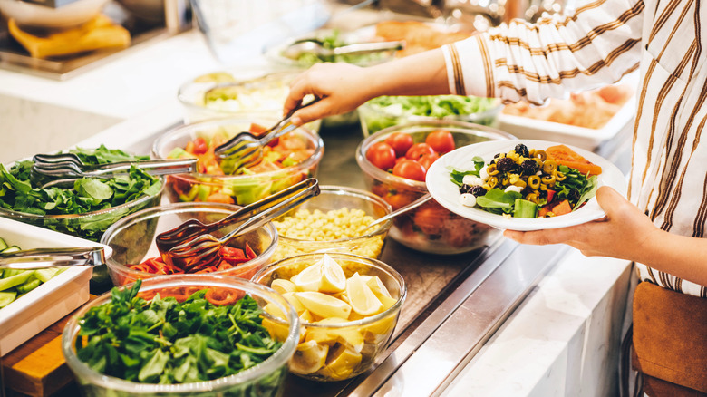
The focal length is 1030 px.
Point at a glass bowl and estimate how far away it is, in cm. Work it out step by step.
Location: (169, 217)
Edges: (101, 241), (276, 236)
Apparent size = √((276 − 101)² + (241 − 236)²) = 175 px
Real size ≈ 21.4 cm
Distance from the camera = focal length × real size / apparent size = 1030 × 21.4 / 175 = 126.0 cm
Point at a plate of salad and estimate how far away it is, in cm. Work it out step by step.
Location: (522, 183)
Edges: (426, 181), (625, 187)
Apparent size = √((625 − 426)² + (187 − 181)²) = 199 px
Real size ≈ 23.8 cm
Distance from the camera = focal length × real size / apparent size = 1030 × 23.8 / 199 = 123.2 cm
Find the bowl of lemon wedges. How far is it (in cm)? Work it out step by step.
Location: (336, 311)
Edges: (291, 256), (376, 356)
Apparent size = √((376 − 291)² + (356 − 256)²) = 131 px
Real size ≈ 14.3 cm
Distance from the camera = focal length × real size / apparent size = 1030 × 14.3 / 131 = 112.4 cm
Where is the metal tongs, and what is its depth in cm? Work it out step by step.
Location: (79, 169)
Edges: (30, 171), (195, 166)
Apparent size = √((195 − 30)² + (171 − 166)²) = 165 px
Real size ≈ 20.6 cm
Distance from the camera = focal length × real size / apparent size = 1030 × 20.6 / 165 = 128.6 cm
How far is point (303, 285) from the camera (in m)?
1.14
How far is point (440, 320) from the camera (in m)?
1.25
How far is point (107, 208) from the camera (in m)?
1.24
